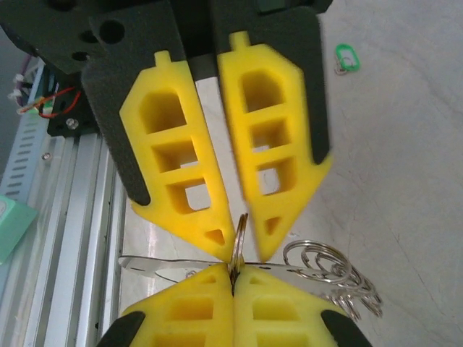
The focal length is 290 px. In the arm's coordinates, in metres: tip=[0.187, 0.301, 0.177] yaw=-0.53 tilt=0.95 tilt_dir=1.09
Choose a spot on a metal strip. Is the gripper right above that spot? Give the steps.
Metal strip: pixel (61, 329)
Going straight down, the gripper lands at: (245, 309)
Error right in the image ≈ -0.163 m
Error up in the image ≈ -0.014 m
Image right, in the arm's axes = (cos(yaw), sin(yaw)) = (cos(-0.53), sin(-0.53)) = (0.863, -0.506)
Image up, in the arm's axes = (-sin(yaw), cos(yaw)) = (0.506, 0.863)
Move = error right × image right + error up × image up = -0.163 × (0.863, -0.506) + (-0.014) × (0.506, 0.863) = (-0.148, 0.070) m
Target = tip + move = (0.187, 0.301) + (-0.148, 0.070) = (0.039, 0.371) m
Length of the move = √((-0.148)² + 0.070²) = 0.164 m
Lined up (within 0.02 m)? 0.164 ≥ 0.02, so no
